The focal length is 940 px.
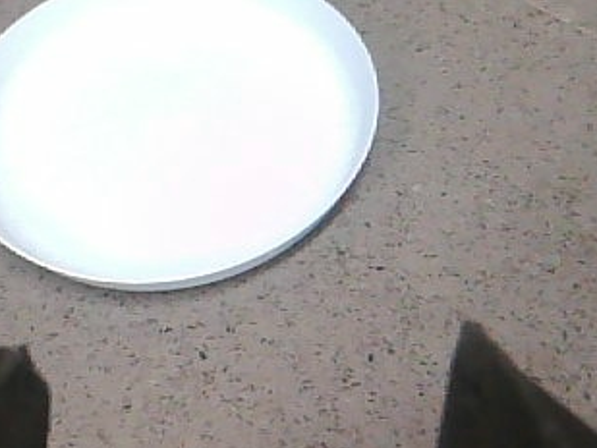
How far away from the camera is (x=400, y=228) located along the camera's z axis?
381 millimetres

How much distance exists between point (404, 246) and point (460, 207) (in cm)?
2.9

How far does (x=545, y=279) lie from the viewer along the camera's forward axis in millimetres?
364

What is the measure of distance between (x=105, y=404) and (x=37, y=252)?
0.068 m

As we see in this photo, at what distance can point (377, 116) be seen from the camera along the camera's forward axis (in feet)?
1.284

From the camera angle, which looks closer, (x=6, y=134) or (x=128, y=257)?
(x=128, y=257)

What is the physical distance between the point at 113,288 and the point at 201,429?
70 mm

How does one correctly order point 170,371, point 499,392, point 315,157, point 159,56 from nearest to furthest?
point 499,392
point 170,371
point 315,157
point 159,56

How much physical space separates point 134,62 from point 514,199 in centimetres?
18.4

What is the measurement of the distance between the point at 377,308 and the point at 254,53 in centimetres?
14.6

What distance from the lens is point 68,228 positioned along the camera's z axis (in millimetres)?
384

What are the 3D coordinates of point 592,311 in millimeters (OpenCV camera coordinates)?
(107, 32, 354)

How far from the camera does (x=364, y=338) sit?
13.86 inches

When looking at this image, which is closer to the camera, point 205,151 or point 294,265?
point 294,265

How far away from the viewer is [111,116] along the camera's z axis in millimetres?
421

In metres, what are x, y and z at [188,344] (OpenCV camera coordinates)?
(-0.041, 0.045, 0.355)

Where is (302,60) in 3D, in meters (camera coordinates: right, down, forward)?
(0.002, -0.075, 0.431)

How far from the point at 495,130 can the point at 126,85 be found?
0.166m

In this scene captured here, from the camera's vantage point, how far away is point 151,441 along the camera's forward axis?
1.093 feet

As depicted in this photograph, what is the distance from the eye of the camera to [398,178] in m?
0.395

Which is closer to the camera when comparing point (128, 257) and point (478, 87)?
point (128, 257)

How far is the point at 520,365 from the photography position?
1.122 feet

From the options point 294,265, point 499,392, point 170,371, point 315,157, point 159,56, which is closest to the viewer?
point 499,392
